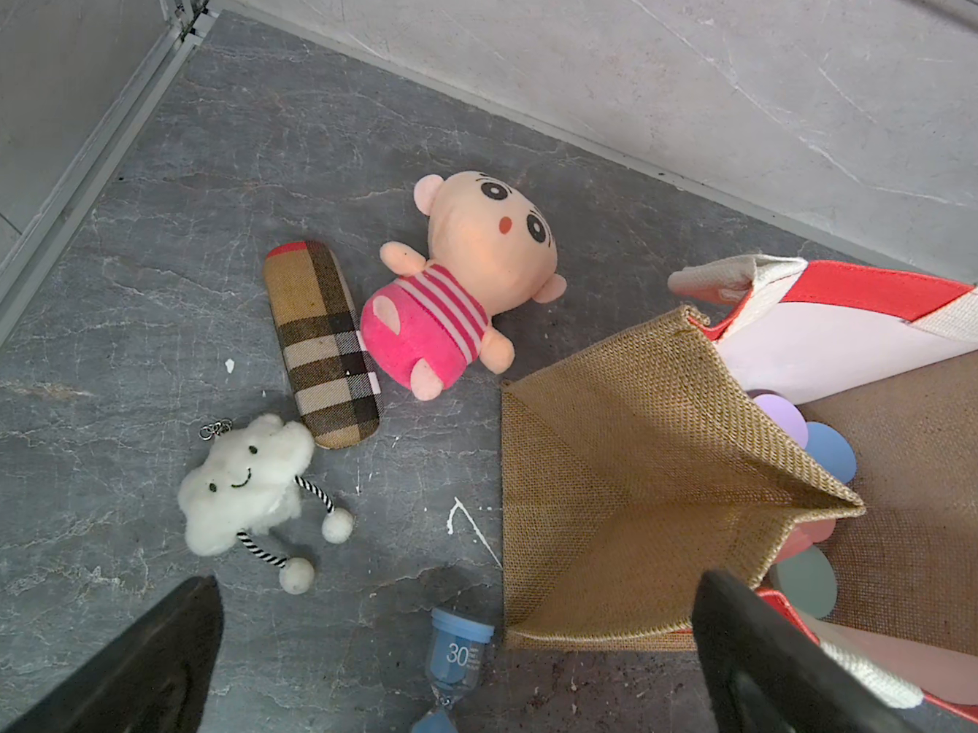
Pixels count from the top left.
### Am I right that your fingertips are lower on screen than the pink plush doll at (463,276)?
Yes.

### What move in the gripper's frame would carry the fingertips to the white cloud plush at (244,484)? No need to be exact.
Measured from the fingertips in the end effector's frame, the white cloud plush at (244,484) lies 14 cm left, 14 cm down and 18 cm forward.

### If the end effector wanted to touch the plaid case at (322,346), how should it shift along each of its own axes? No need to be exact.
The hand-frame displacement from the fingertips to the plaid case at (322,346) is 10 cm left, 9 cm down and 26 cm forward.

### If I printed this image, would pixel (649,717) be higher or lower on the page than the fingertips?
In the image, pixel (649,717) appears lower than the fingertips.

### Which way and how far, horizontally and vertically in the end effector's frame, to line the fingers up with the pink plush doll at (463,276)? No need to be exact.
The alignment correction needed for the pink plush doll at (463,276) in the gripper frame is 1 cm right and 4 cm down.

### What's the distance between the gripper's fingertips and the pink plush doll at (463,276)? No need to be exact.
Something like 29 cm.

